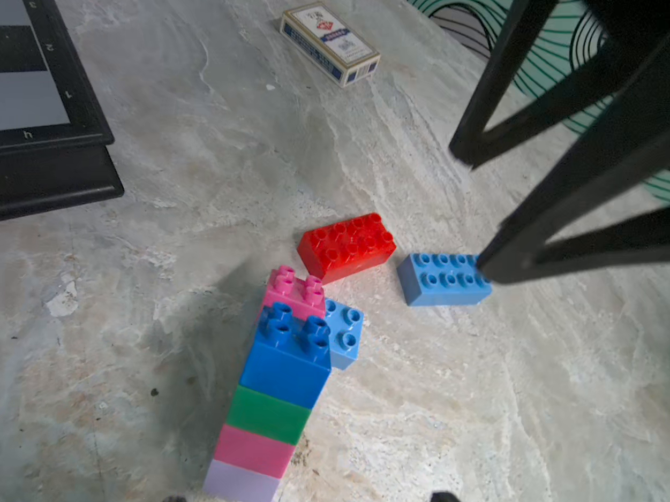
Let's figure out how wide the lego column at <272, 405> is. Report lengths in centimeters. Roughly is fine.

Somewhere near 3 cm.

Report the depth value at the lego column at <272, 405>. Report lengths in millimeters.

145 mm from the camera.

